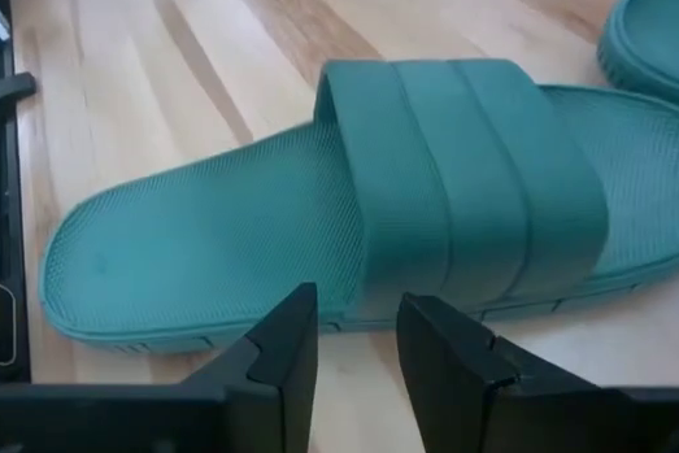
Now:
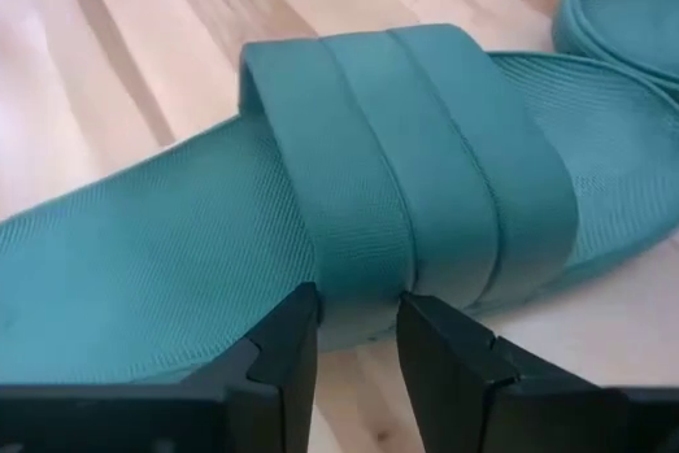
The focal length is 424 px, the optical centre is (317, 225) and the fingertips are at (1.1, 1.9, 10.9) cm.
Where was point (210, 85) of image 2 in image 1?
[285, 94]
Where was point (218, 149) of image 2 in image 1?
[292, 147]
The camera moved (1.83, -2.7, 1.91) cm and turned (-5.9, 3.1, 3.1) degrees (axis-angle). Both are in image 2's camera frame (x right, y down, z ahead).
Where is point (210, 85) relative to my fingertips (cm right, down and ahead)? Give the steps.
In image 1: (285, 94)
Lens distortion: small
Without the rotation = (285, 94) rotated by (5.9, -3.1, -3.1) degrees = (252, 46)
Parallax in x = 252 - 210 = 42 px
Pixels from centre = 252 - 317 = -65 px
Depth = (focal length × move right - pixels from centre × move ahead) / parallax = (424 × 1.83 - (-65) × 1.91) / 42 = (775.92 - (-124.15)) / 42 = 900.07 / 42 = 21.4 cm
Right of the camera = (x - centre x) × depth / focal length = (210 - 317) × 21.4 / 424 = -5.4 cm
Down from the camera = (y - centre y) × depth / focal length = (85 - 225) × 21.4 / 424 = -7.1 cm
From the fingertips = (right, down, depth) - fingertips = (-5.4, -7.1, 21.4) - (1.1, 1.9, 10.9) = (-6.5, -9.0, 10.5) cm
Is that point where the fingertips would close? no
